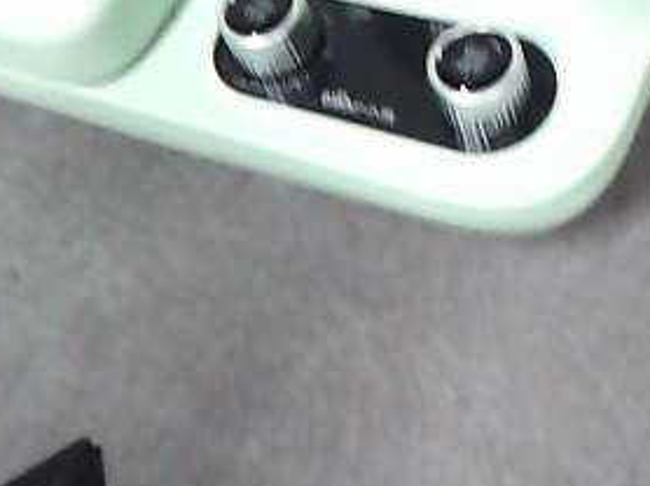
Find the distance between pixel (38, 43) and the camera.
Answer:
15.9 in
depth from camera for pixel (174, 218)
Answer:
17.6 in
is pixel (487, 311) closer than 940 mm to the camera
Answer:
yes
